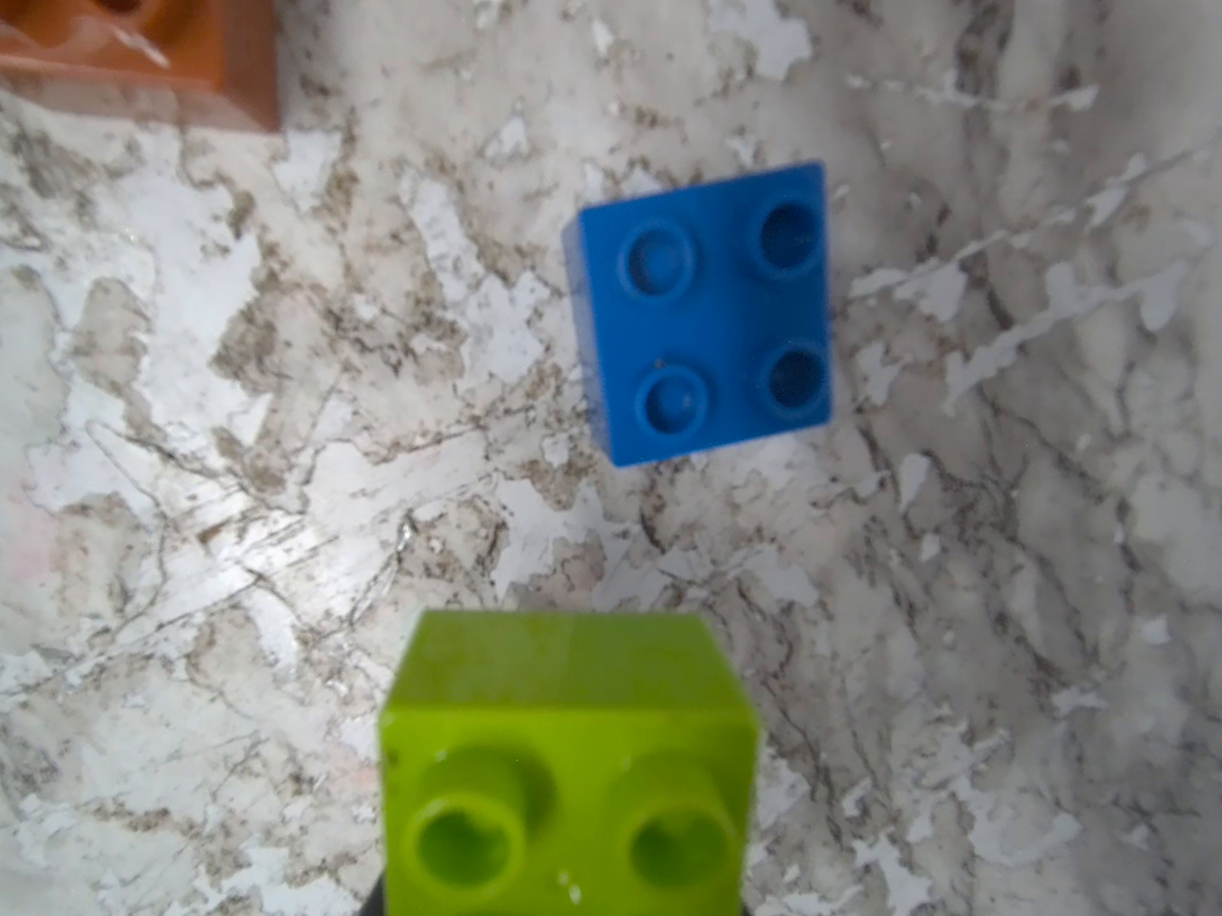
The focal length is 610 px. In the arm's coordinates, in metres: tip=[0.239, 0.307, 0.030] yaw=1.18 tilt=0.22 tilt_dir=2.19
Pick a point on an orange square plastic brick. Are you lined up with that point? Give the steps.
Orange square plastic brick: pixel (179, 31)
Going straight down, the gripper lands at: (525, 752)
Offset right in the picture ≈ -0.040 m
Offset up in the picture ≈ 0.102 m
Picture right, in the arm's axes = (cos(yaw), sin(yaw)) = (cos(1.18), sin(1.18)) = (0.381, 0.925)
Picture up, in the arm's axes = (-sin(yaw), cos(yaw)) = (-0.925, 0.381)
Move = offset right · picture right + offset up · picture up = -0.040 · (0.381, 0.925) + 0.102 · (-0.925, 0.381) = (-0.110, 0.002) m
New position = tip + move = (0.239, 0.307) + (-0.110, 0.002) = (0.129, 0.309) m
Length of the move = √((-0.110)² + 0.002²) = 0.110 m
Lined up (within 0.02 m)? 0.110 ≥ 0.02, so no
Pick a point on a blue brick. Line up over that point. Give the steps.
Blue brick: pixel (696, 268)
Going straight down, the gripper lands at: (525, 752)
Offset right in the picture ≈ 0.020 m
Offset up in the picture ≈ 0.081 m
Picture right, in the arm's axes = (cos(yaw), sin(yaw)) = (cos(1.18), sin(1.18)) = (0.381, 0.925)
Picture up, in the arm's axes = (-sin(yaw), cos(yaw)) = (-0.925, 0.381)
Move = offset right · picture right + offset up · picture up = 0.020 · (0.381, 0.925) + 0.081 · (-0.925, 0.381) = (-0.067, 0.049) m
New position = tip + move = (0.239, 0.307) + (-0.067, 0.049) = (0.172, 0.356) m
Length of the move = √((-0.067)² + 0.049²) = 0.083 m
Lined up before moving (within 0.02 m)? 0.083 ≥ 0.02, so no
